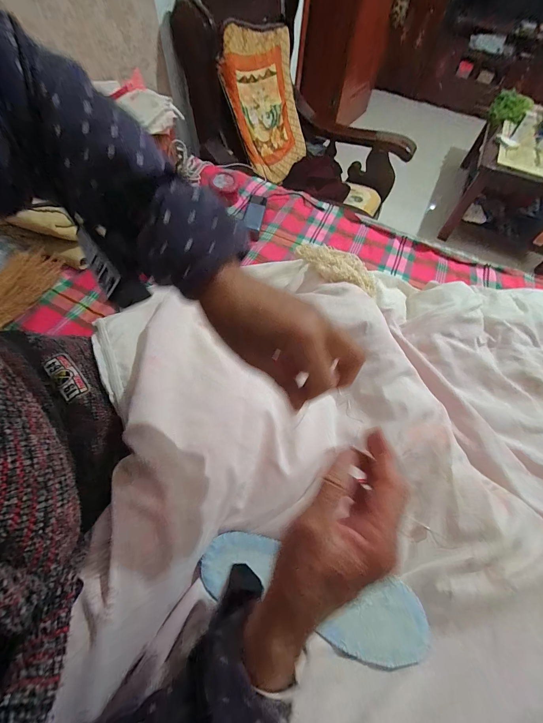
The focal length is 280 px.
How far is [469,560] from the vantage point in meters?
0.309

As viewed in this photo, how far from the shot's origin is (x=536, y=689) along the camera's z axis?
25.2 cm

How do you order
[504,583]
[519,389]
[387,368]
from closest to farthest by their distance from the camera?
1. [504,583]
2. [387,368]
3. [519,389]

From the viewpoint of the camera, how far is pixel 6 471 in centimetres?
13.4

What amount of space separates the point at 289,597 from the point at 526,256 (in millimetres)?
2572

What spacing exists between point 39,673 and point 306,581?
0.132m

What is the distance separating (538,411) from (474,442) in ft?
0.565

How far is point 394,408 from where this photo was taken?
0.436 meters

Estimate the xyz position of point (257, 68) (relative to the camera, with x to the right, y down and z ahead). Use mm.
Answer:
(-55, -1110, 1054)

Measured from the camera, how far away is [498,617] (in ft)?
0.945

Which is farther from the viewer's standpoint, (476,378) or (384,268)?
(384,268)

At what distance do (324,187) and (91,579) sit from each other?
5.101 ft

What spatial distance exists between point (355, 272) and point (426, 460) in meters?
0.391

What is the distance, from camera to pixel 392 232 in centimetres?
84.8

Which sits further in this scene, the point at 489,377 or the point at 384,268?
the point at 384,268

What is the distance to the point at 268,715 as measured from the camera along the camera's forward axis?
16.5cm

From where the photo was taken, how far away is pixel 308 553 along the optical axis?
0.171 metres

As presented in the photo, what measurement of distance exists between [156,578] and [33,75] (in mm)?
391

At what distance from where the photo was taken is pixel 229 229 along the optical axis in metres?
0.188

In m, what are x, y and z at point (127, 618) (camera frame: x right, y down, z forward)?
(-0.120, 0.215, 0.232)

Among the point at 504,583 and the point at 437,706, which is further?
the point at 504,583

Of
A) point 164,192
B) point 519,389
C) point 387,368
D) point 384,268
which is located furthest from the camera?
point 384,268

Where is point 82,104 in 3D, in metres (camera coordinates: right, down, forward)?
(-0.126, -0.172, 0.186)
